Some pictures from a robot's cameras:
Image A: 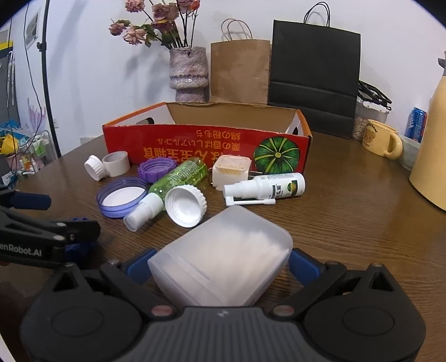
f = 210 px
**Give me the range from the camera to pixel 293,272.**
12.1 centimeters

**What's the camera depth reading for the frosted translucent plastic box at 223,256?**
11.5 centimeters

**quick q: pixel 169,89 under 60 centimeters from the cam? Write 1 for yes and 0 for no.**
0

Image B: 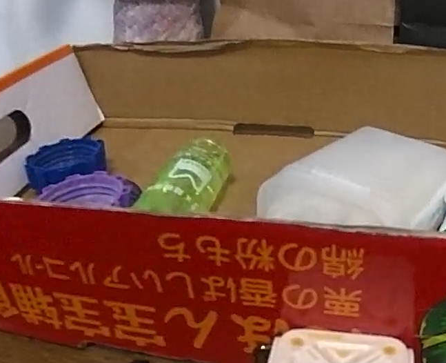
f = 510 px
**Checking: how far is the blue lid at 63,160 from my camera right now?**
31.4 centimeters

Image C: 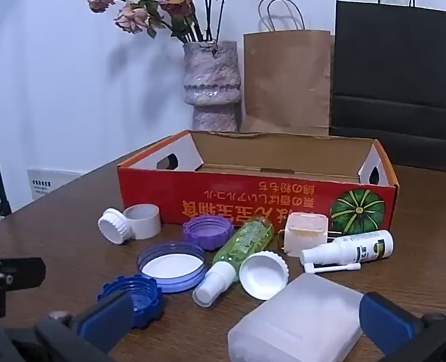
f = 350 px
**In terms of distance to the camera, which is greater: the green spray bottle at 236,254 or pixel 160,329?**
the green spray bottle at 236,254

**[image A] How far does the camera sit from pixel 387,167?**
35.9 centimeters

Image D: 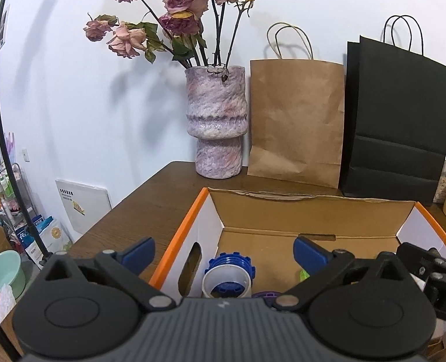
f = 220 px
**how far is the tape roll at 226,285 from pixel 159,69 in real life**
56.0 centimeters

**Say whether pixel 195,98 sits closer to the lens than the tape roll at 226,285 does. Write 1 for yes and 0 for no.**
0

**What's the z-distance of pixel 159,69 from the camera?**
53.0 centimeters

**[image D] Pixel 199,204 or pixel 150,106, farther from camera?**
pixel 150,106

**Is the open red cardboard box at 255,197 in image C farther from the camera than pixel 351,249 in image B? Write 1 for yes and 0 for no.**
1

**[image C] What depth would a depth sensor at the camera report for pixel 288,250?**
34.6 centimeters

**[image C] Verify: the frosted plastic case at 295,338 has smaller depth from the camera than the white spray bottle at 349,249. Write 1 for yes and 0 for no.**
1

